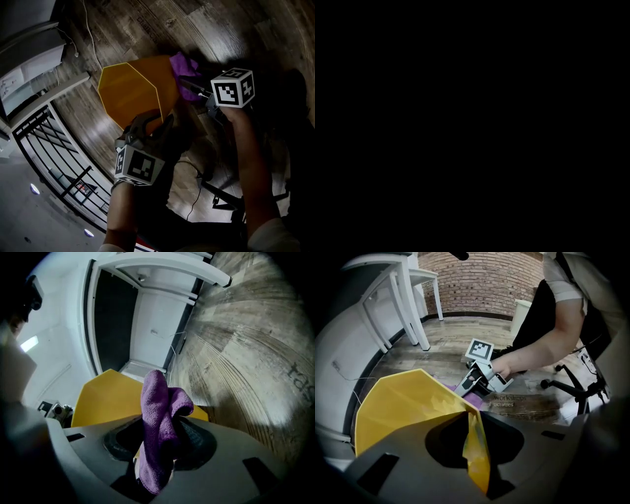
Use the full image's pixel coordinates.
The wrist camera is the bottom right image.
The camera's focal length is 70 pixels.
**Question:** Is the spot at pixel (507, 361) in excess of 50 centimeters from the lens? Answer in JSON.
**Answer:** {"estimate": false}

**Question:** In this picture, how far from the camera is the floor @ (512, 402) (cm)? Answer in JSON.
**Answer:** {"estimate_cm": 35.1}

**Question:** Depth comparison between the spot at pixel (481, 308) and the spot at pixel (508, 350): which is farther? Answer in JSON.
**Answer:** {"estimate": "spot at pixel (481, 308)"}

**Question:** Nearer to camera: the spot at pixel (512, 402), or the spot at pixel (476, 310)? Answer in JSON.
**Answer:** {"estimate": "spot at pixel (512, 402)"}

**Question:** Depth reading at the spot at pixel (497, 397) (cm)? Answer in JSON.
**Answer:** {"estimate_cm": 36.5}

**Question:** How far back from the lens is the spot at pixel (411, 337) (cm)? Answer in JSON.
**Answer:** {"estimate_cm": 54.7}

